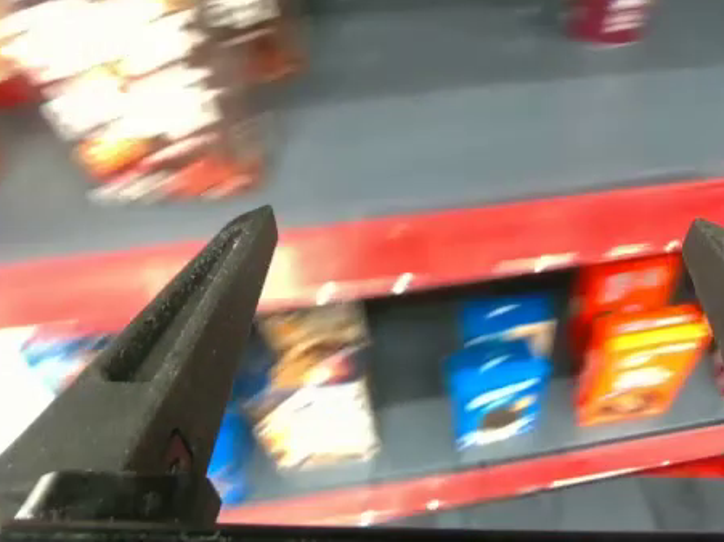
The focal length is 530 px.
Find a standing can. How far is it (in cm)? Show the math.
Location: (607, 0)
Endpoints: (567, 4), (650, 4)
Size in pixels = 650 - 567 = 83 px
Actual size ≈ 6.2 cm
Depth = focal length · actual size / size in pixels = 530 · 6.2 / 83 = 39.6 cm
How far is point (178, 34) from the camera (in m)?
0.23
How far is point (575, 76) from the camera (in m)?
0.38
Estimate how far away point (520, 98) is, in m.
0.36
